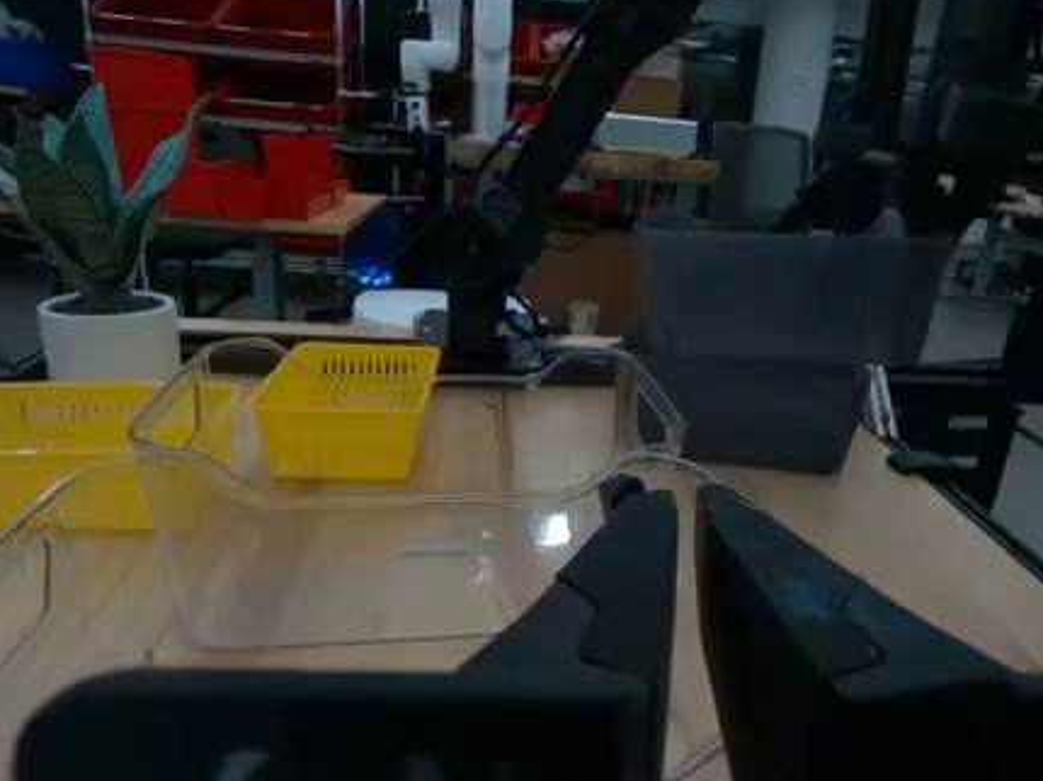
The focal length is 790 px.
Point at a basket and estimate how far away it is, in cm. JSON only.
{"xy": [357, 420], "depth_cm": 54.6}
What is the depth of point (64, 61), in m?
3.424
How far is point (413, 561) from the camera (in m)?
0.483
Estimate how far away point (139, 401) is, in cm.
53.9
